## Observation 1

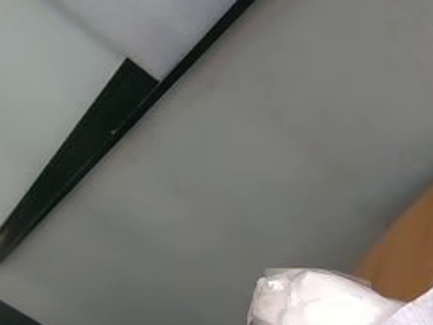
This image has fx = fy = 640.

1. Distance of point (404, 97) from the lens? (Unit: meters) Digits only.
0.610
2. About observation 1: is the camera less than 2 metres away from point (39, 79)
yes
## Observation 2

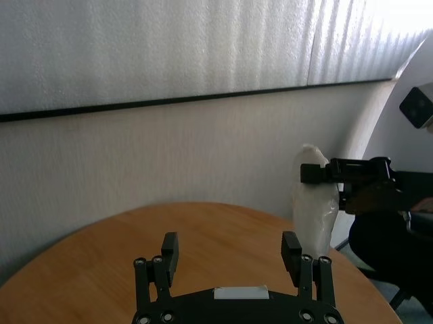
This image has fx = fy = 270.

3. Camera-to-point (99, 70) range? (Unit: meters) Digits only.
0.453
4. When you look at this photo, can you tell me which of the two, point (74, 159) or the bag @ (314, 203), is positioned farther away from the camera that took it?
point (74, 159)
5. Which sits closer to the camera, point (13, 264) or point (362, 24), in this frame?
point (13, 264)
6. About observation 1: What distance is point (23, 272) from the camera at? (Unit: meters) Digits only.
1.824
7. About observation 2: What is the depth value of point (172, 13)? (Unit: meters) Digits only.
0.495
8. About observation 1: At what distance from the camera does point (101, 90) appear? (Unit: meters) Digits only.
0.864
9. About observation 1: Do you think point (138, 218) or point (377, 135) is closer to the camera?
point (377, 135)
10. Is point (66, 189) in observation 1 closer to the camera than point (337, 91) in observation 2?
no
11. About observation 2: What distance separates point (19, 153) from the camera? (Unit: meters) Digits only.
0.439
